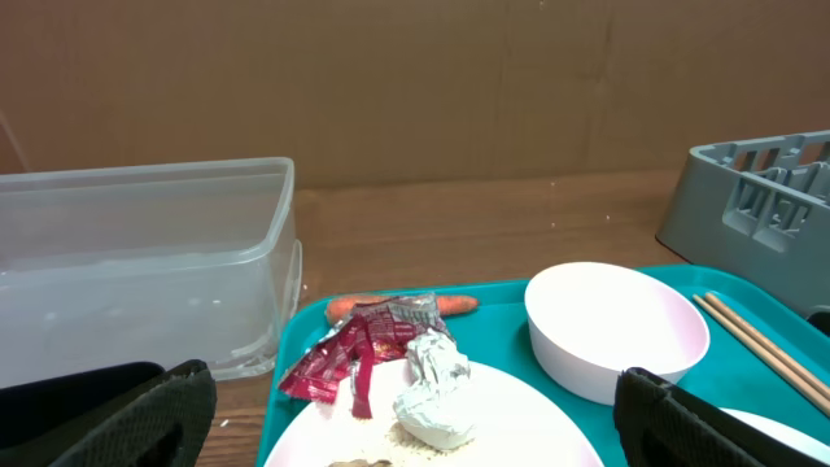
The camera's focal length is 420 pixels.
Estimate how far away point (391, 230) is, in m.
0.495
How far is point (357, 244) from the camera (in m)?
0.470
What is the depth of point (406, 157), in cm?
60.2
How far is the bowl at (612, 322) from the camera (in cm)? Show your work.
Physical size ≈ 11.7 cm
Opposite edges: (535, 352), (686, 299)
Size in the image = √((686 - 535)² + (352 - 299)²) = 160 px
Depth = focal length · physical size / size in the image = 420 · 11.7 / 160 = 30.7 cm
